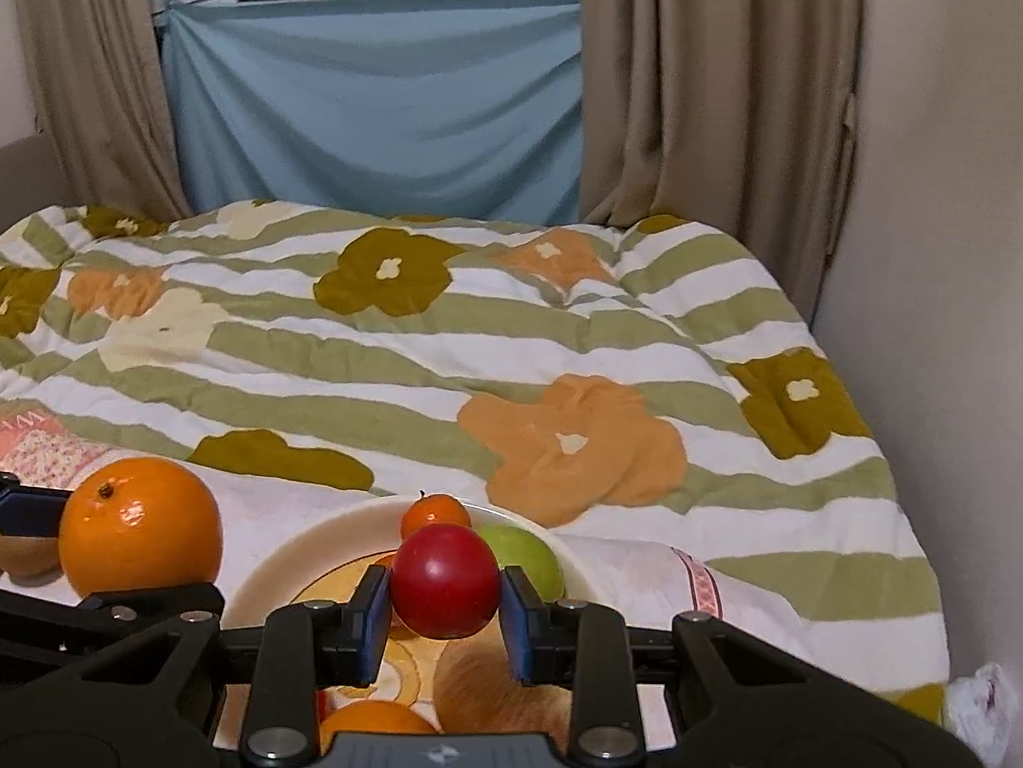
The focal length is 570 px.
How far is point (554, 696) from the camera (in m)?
0.190
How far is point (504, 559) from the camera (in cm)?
25.7
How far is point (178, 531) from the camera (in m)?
0.160
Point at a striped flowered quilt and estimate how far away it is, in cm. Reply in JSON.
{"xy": [610, 384], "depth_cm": 71.4}
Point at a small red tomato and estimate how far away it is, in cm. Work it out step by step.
Pixel: (442, 572)
Edges: (445, 524), (445, 638)
Size in the image = 638 - 524 = 114 px
Physical size ≈ 2.9 cm
Distance from the camera = focal length * physical size / size in the image = 570 * 2.9 / 114 = 14.5 cm
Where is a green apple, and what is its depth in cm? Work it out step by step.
Pixel: (517, 548)
Edges: (483, 525), (563, 585)
Size in the image = sqrt((563 - 483)^2 + (585 - 525)^2) = 100 px
Physical size ≈ 4.9 cm
Distance from the camera = focal length * physical size / size in the image = 570 * 4.9 / 100 = 27.9 cm
